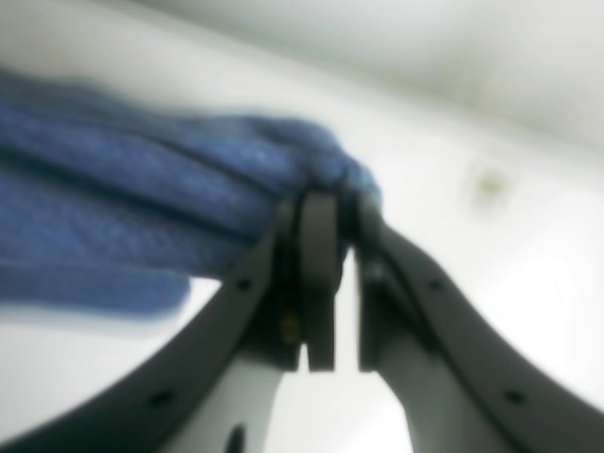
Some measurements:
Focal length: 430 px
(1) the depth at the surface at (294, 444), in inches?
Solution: 14.8 in
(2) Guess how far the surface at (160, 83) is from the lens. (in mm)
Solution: 460 mm
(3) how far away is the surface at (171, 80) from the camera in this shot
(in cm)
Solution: 46.3 cm
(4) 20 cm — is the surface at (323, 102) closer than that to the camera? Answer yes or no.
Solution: no
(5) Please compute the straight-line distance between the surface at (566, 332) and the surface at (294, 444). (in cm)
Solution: 28.4 cm
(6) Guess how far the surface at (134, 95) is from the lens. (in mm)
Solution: 454 mm
